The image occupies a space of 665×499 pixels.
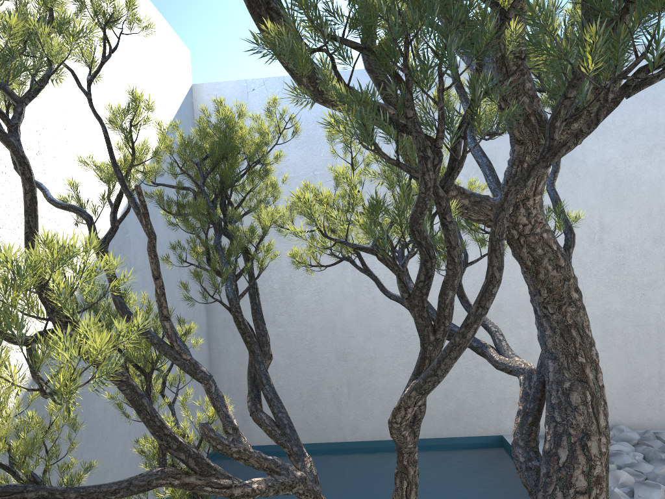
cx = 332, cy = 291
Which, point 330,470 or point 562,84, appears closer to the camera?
point 562,84

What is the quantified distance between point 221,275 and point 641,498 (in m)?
2.42

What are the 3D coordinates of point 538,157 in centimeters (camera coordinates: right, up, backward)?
(26, 17, -72)

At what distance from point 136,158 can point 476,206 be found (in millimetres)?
837

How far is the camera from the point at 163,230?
3.56m

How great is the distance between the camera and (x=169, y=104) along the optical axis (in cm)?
379

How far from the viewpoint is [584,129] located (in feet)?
2.18

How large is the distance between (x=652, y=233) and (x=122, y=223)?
3.57 m

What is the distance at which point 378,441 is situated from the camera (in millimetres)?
4273

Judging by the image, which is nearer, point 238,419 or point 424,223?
point 424,223

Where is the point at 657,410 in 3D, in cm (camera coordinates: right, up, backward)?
(234, -86, -413)

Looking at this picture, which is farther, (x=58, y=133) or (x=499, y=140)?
(x=499, y=140)

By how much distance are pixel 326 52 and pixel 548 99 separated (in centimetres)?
109

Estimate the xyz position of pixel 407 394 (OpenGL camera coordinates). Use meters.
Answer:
(0.13, -0.18, -1.00)

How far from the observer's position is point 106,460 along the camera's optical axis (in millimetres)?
2645

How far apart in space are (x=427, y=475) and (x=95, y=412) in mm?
2027

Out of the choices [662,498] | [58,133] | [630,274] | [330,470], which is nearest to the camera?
[58,133]

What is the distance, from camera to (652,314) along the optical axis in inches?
162

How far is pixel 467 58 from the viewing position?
4.26ft

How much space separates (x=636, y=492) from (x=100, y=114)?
3.26 m

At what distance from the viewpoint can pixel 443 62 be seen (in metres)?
0.71

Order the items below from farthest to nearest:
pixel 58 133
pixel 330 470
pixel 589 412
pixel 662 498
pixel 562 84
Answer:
pixel 330 470 > pixel 662 498 > pixel 58 133 > pixel 589 412 > pixel 562 84

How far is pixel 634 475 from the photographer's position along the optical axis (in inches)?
124
